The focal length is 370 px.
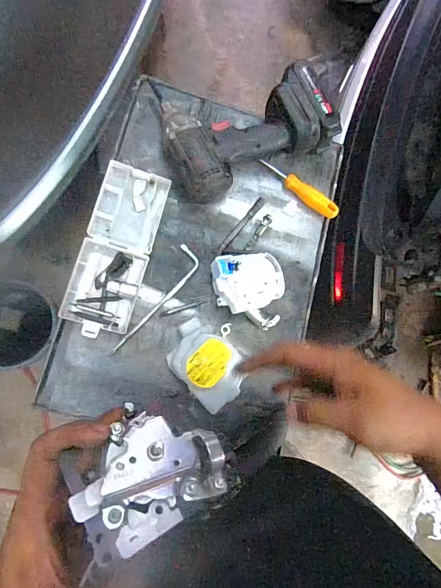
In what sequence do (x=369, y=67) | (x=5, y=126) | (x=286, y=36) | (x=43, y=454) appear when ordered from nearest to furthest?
1. (x=43, y=454)
2. (x=5, y=126)
3. (x=369, y=67)
4. (x=286, y=36)

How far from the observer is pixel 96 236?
483 millimetres

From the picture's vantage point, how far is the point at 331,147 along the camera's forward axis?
22.86 inches

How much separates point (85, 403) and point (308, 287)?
0.341m

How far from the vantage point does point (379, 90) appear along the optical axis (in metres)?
1.031

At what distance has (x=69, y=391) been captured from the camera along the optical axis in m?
0.463

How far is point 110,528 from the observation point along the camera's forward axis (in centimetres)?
22.0

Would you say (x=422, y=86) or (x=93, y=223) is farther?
(x=422, y=86)

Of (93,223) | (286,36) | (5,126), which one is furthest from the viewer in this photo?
(286,36)

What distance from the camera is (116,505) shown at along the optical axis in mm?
227

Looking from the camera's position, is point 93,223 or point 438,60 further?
point 438,60

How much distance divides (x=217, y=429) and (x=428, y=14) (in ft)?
3.864

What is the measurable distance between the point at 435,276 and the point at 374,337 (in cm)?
22.3

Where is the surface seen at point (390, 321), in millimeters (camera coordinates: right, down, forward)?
(456, 73, 993)

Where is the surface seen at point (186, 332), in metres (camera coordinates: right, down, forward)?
(-0.043, 0.050, 0.479)

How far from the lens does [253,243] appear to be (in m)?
0.532

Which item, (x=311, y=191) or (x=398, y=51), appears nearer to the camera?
(x=311, y=191)

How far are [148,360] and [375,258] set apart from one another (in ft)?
2.366

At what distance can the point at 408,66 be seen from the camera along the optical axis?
0.992 metres

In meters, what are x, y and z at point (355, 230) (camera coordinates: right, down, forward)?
(0.369, -0.173, 1.012)

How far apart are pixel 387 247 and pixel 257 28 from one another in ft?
4.332

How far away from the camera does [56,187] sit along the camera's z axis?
106.6 centimetres

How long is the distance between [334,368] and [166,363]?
247mm
